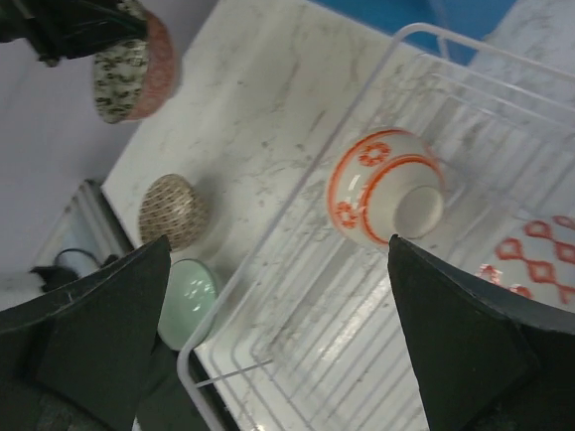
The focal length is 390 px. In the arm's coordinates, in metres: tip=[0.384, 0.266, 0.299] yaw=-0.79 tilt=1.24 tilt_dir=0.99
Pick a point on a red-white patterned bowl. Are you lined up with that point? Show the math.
Red-white patterned bowl: pixel (548, 261)
Where the gripper would land if lowered vertically: (431, 290)
Gap right in the image ≈ 0.095 m
Gap up in the image ≈ 0.005 m
Image right, in the arm's axes = (cos(yaw), sin(yaw)) = (cos(-0.79), sin(-0.79)) = (0.704, -0.710)
Image up, in the arm's axes = (-sin(yaw), cos(yaw)) = (0.710, 0.704)
Move = gap right · image right + gap up · image up = 0.095 · (0.704, -0.710) + 0.005 · (0.710, 0.704) = (0.070, -0.064) m
Target = tip + move = (0.384, 0.266) + (0.070, -0.064) = (0.454, 0.202) m
Length of the move = √(0.070² + (-0.064)²) = 0.095 m
Lined up (within 0.02 m)? 0.095 ≥ 0.02, so no
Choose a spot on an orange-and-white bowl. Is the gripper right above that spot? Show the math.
Orange-and-white bowl: pixel (385, 187)
Where the gripper would land if lowered vertically: (431, 290)
Gap right in the image ≈ -0.002 m
Gap up in the image ≈ 0.072 m
Image right, in the arm's axes = (cos(yaw), sin(yaw)) = (cos(-0.79), sin(-0.79)) = (0.704, -0.710)
Image up, in the arm's axes = (-sin(yaw), cos(yaw)) = (0.710, 0.704)
Move = gap right · image right + gap up · image up = -0.002 · (0.704, -0.710) + 0.072 · (0.710, 0.704) = (0.050, 0.052) m
Target = tip + move = (0.384, 0.266) + (0.050, 0.052) = (0.434, 0.318) m
Length of the move = √(0.050² + 0.052²) = 0.072 m
Lined up (within 0.02 m)? 0.072 ≥ 0.02, so no
